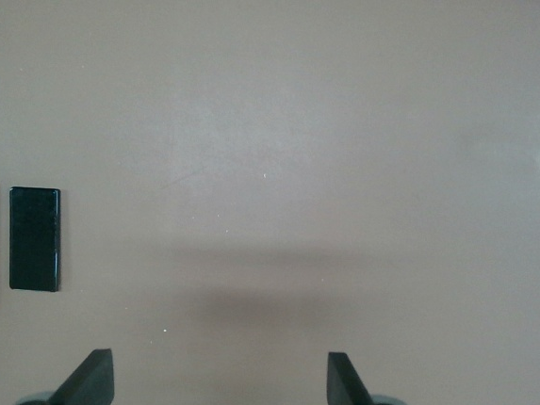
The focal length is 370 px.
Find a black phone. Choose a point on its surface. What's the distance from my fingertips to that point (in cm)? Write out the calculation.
Where the fingertips would meet: at (224, 360), depth ≈ 16.4 cm
Black phone: at (33, 206), depth ≈ 54.2 cm
Ahead = object depth - fingertip depth = 54.2 - 16.4 = 37.8 cm
Right of the fingertips ≈ -31.1 cm
Down from the fingertips ≈ -9.1 cm
Total distance = √(ahead² + right² + down²) = √(37.8² + (-31.1)² + (-9.1)²) = 49.8 cm
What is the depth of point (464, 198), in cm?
54.5
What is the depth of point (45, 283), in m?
0.555
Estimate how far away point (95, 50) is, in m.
0.522
